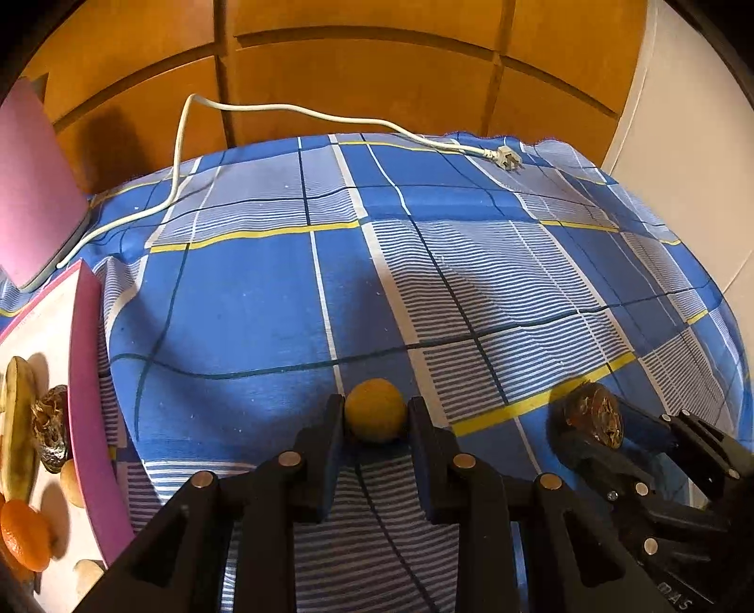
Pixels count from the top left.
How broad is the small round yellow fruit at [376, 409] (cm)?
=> ~2.4 cm.
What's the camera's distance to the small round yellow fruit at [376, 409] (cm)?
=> ~10.4 cm.
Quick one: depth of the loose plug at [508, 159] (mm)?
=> ~300 mm.
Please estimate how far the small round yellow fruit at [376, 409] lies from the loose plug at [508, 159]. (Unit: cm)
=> ~36.0 cm.
